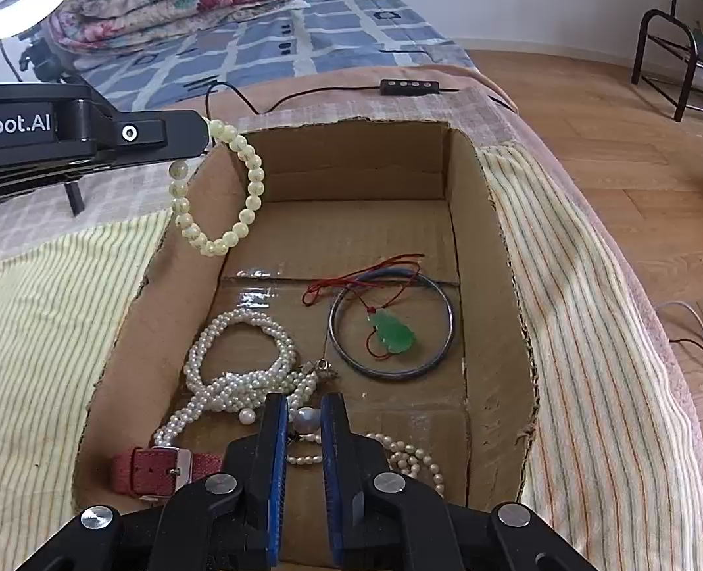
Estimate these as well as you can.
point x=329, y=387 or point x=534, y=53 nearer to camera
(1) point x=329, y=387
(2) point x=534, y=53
1

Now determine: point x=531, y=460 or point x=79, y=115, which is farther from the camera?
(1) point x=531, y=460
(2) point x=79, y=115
1

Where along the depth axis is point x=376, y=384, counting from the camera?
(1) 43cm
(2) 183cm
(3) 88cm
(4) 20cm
4

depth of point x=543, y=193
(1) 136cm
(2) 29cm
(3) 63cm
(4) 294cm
2

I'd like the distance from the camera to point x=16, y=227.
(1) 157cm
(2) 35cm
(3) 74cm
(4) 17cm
2

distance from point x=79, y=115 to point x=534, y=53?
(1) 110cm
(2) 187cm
2

